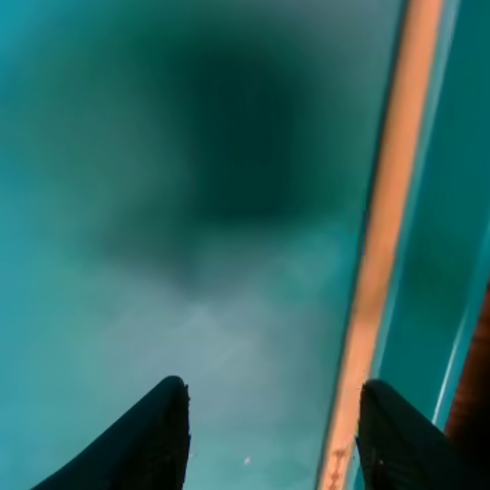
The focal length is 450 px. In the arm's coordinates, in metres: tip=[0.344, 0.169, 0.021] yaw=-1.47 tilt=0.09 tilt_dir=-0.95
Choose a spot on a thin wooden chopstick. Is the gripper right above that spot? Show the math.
Thin wooden chopstick: pixel (388, 239)
Spot straight below the gripper: (263, 329)
Error right in the picture ≈ 0.031 m
Error up in the picture ≈ 0.025 m
Picture right, in the arm's axes = (cos(yaw), sin(yaw)) = (cos(-1.47), sin(-1.47)) = (0.101, -0.995)
Picture up, in the arm's axes = (-sin(yaw), cos(yaw)) = (0.995, 0.101)
Move = error right × picture right + error up × picture up = 0.031 × (0.101, -0.995) + 0.025 × (0.995, 0.101) = (0.028, -0.028) m
Goal = tip + move = (0.344, 0.169) + (0.028, -0.028) = (0.372, 0.141) m
Length of the move = √(0.028² + (-0.028)²) = 0.040 m
Lined up (within 0.02 m)? 0.040 ≥ 0.02, so no
